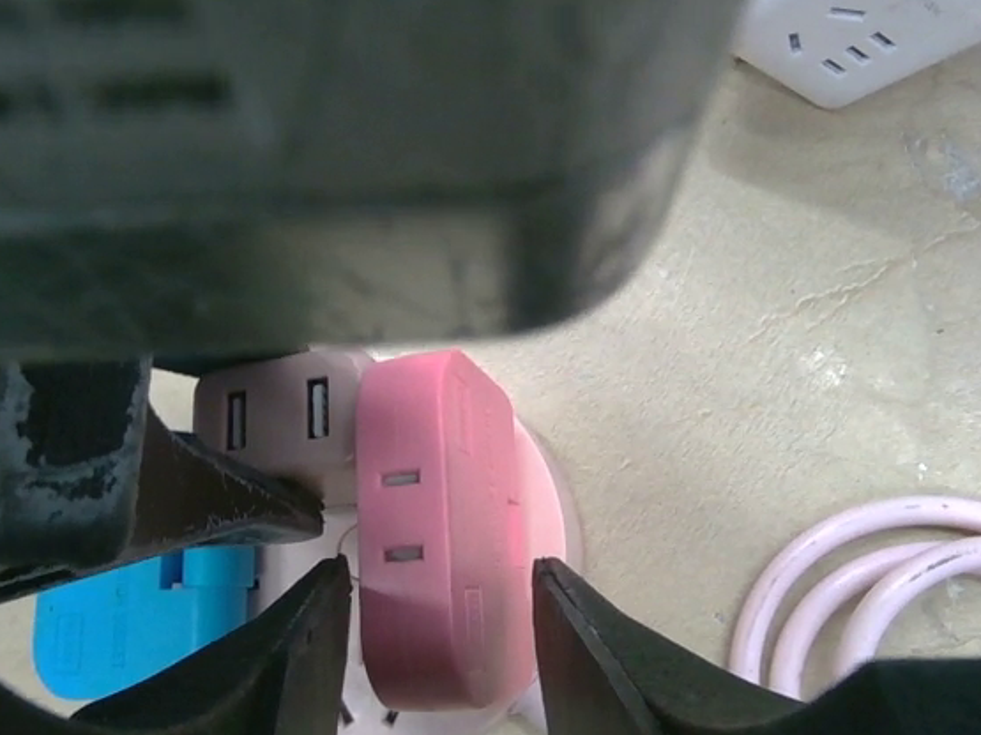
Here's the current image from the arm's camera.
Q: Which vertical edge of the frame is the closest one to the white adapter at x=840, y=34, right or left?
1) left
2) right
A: 2
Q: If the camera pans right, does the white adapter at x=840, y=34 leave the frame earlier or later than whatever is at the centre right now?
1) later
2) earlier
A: 1
